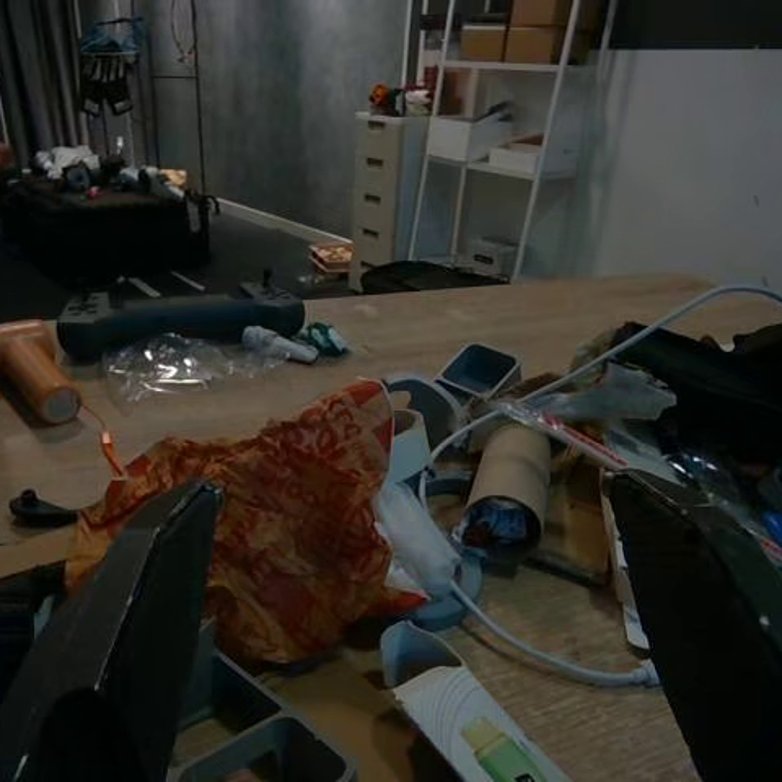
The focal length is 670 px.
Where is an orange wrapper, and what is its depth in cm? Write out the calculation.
Location: (287, 520)
Edge pixels: (212, 441), (279, 663)
Size in the image = √((279 - 212)² + (663 - 441)²) = 232 px
True size ≈ 10.5 cm
Depth = focal length × true size / size in the image = 670 × 10.5 / 232 = 30.3 cm
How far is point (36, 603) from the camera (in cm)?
25.8
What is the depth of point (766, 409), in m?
0.370
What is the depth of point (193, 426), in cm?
45.4
